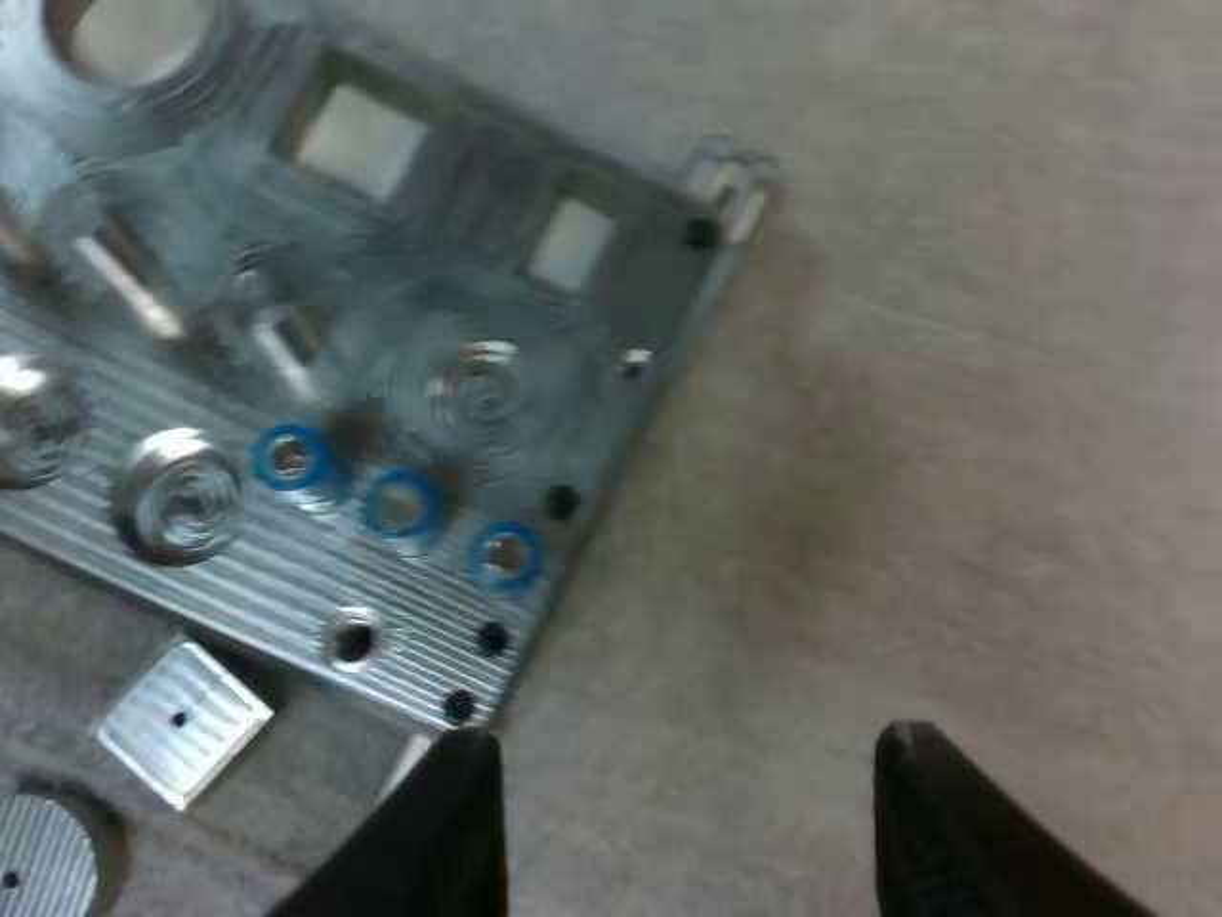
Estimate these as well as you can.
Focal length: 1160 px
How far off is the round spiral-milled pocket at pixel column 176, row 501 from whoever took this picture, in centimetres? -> 34.3
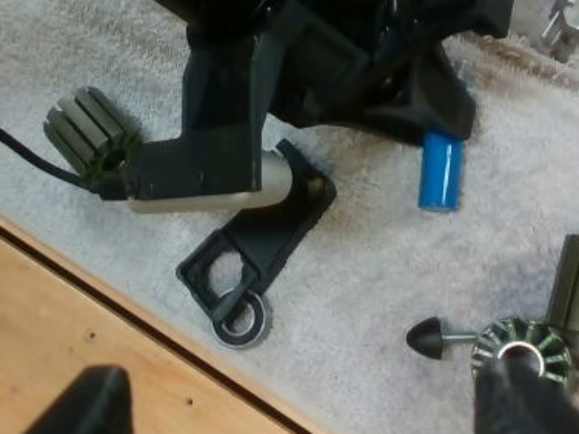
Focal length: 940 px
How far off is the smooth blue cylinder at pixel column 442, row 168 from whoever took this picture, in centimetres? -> 44.7
